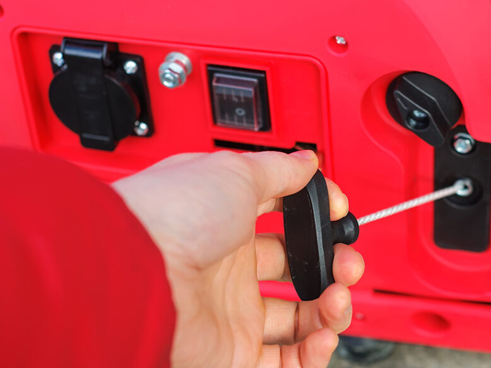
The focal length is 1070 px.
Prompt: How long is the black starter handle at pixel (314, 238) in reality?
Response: 6.1 cm

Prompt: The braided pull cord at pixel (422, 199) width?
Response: 0.4 cm

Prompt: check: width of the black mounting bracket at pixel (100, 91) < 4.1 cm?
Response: no

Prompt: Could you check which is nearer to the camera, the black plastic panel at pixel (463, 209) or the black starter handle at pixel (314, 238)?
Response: the black starter handle

